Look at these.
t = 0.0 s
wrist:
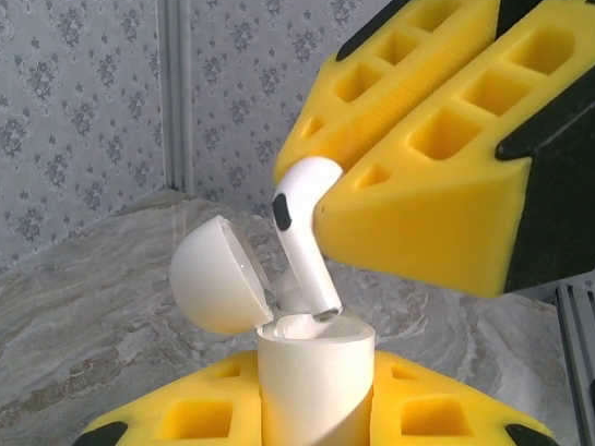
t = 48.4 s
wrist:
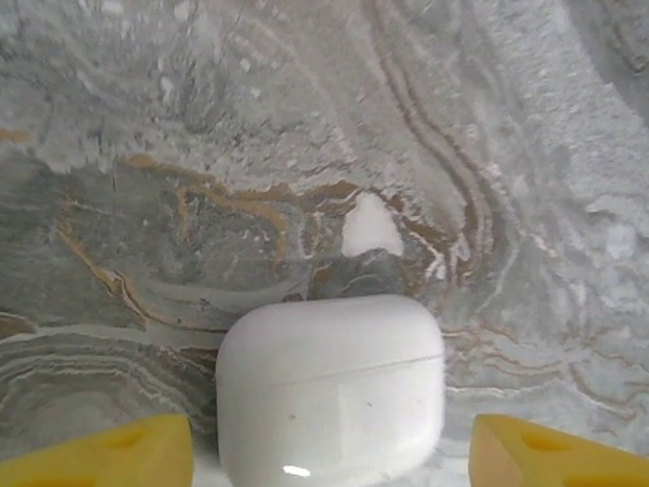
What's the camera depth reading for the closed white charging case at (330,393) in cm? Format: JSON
{"value_cm": 11.7}
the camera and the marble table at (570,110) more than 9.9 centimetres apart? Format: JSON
{"value": true}
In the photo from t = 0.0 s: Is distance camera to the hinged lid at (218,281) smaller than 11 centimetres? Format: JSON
{"value": true}
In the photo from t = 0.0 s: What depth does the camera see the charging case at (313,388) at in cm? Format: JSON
{"value_cm": 6.8}
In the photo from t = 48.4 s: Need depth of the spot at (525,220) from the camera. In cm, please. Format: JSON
{"value_cm": 19.2}
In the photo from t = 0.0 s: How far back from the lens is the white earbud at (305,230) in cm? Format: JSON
{"value_cm": 8.0}
